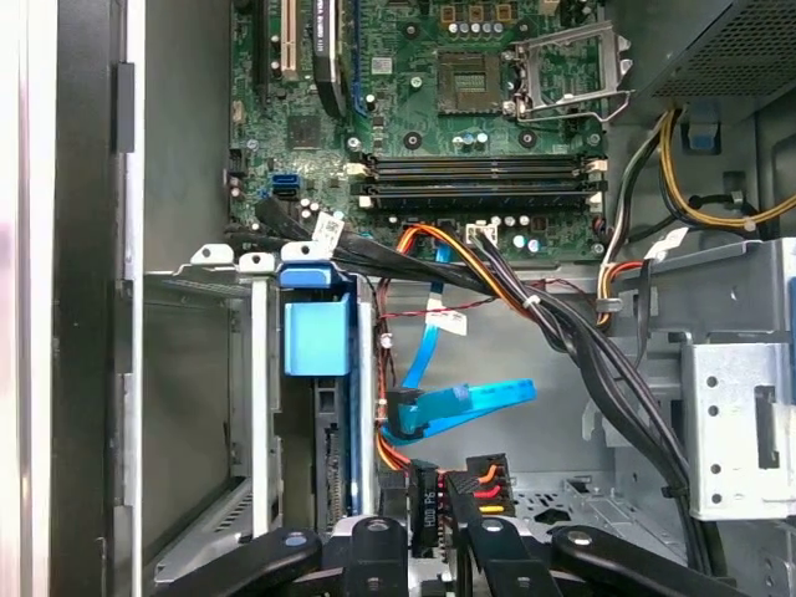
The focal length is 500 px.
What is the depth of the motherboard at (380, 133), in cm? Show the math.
Actual size ≈ 24.2 cm
Edge pixels: (231, 133), (602, 133)
Apparent size = 602 - 231 = 371 px
Distance = focal length * actual size / apparent size = 500 * 24.2 / 371 = 32.6 cm
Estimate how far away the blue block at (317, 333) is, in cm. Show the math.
Actual size ≈ 2.6 cm
Edge pixels: (317, 302), (317, 374)
Apparent size = 374 - 302 = 72 px
Distance = focal length * actual size / apparent size = 500 * 2.6 / 72 = 18.1 cm
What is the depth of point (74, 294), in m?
0.161
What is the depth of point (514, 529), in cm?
11.3
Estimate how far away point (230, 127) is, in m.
0.323
